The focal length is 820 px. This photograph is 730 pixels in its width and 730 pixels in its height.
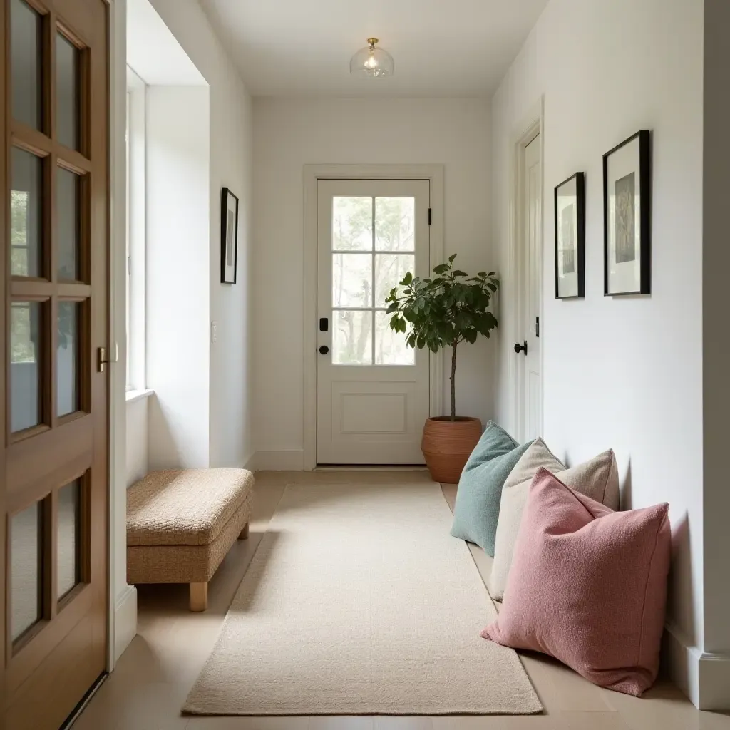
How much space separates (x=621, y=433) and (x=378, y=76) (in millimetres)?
2467

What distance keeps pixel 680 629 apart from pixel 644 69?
5.56 feet

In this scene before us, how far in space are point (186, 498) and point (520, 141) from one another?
284 cm

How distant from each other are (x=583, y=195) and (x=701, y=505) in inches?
60.0

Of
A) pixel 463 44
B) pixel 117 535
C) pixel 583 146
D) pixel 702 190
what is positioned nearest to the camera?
pixel 702 190

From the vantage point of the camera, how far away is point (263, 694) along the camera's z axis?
227 cm

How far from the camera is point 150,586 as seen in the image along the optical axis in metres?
3.23

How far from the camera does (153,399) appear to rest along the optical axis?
13.4ft

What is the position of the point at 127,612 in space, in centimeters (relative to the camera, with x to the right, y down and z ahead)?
(-77, 80, 264)

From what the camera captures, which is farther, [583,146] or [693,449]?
[583,146]

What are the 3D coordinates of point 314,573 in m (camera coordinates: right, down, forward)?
(-0.21, 0.86, 3.37)

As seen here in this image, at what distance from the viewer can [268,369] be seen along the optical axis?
569cm

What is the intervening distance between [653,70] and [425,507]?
2.74 metres

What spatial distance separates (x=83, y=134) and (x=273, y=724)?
1.65 metres

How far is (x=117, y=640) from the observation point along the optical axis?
99.3 inches

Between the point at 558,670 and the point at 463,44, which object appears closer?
the point at 558,670

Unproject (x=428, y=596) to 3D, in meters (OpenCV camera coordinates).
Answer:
(0.24, 0.87, 3.09)

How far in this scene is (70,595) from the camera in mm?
2146

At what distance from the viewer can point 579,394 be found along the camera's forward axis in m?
3.32

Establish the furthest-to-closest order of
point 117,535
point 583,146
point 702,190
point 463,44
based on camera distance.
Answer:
point 463,44, point 583,146, point 117,535, point 702,190

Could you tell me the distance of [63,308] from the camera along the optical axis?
6.98 ft

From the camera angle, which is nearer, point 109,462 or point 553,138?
point 109,462

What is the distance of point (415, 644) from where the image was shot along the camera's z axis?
8.60 ft
